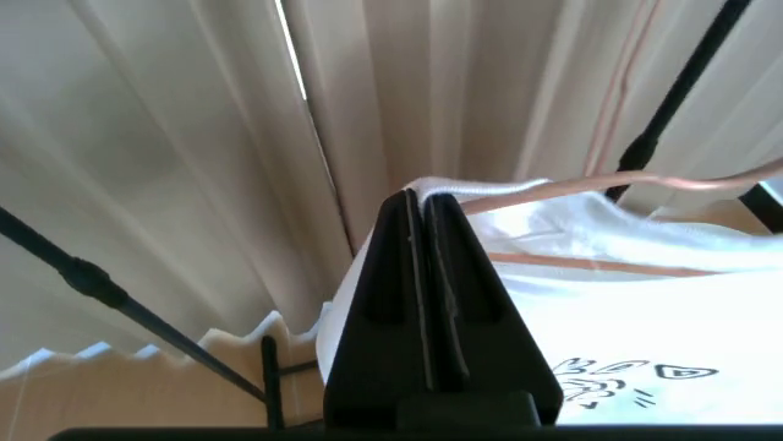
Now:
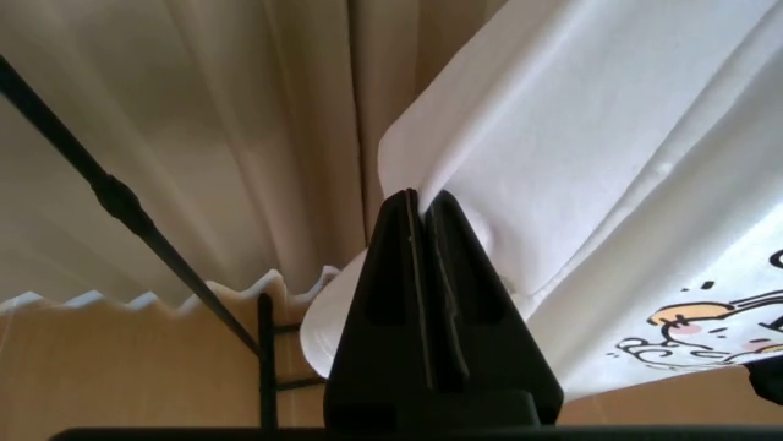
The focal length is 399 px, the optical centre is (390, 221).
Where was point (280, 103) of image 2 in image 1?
[254, 158]
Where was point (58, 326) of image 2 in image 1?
[69, 383]
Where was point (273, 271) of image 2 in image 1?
[274, 312]
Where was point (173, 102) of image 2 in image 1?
[148, 169]
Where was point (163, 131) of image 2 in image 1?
[143, 196]
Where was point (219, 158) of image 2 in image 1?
[202, 214]
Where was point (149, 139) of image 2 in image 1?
[131, 204]
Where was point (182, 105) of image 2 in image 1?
[158, 171]
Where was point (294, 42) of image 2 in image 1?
[257, 102]
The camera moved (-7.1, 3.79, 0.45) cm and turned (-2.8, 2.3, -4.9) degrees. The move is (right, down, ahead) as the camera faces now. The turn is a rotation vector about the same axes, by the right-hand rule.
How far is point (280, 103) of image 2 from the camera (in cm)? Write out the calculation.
In image 1: (254, 158)
Lens distortion: small
Corrected for the turn = (254, 158) rotated by (2.8, -2.3, 4.9) degrees = (241, 124)
Shift in x = 241 − 280 = -39 px
Pixels from centre = 241 − 390 = -149 px
Depth = (focal length × move right − pixels from centre × move ahead) ÷ shift = (399 × (-7.1) − (-149) × 0.45) ÷ (-39) = (-2832.9 − (-67.05)) ÷ (-39) = -2765.85 ÷ (-39) = 70.9 cm
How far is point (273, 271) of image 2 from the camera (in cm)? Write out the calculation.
In image 1: (274, 312)
Lens distortion: small
Corrected for the turn = (274, 312) rotated by (2.8, -2.3, 4.9) degrees = (251, 282)
Shift in x = 251 − 273 = -22 px
Pixels from centre = 251 − 390 = -139 px
Depth = (focal length × move right − pixels from centre × move ahead) ÷ shift = (399 × (-7.1) − (-139) × 0.45) ÷ (-22) = (-2832.9 − (-62.55)) ÷ (-22) = -2770.35 ÷ (-22) = 125.9 cm
